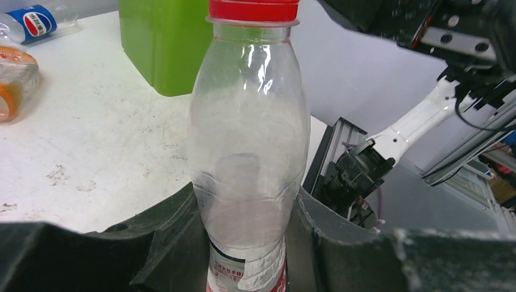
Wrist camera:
1. Along the gripper's pointing direction, would the lime-green bin located at (165, 27) lie beyond a 20 cm advance?
yes
2. Would the gripper have to move left or right to meet the lime-green bin located at (165, 27)?
left
3. How far are the gripper fingertips from the bottle located at (249, 117)? Roughly is fine.
7 cm
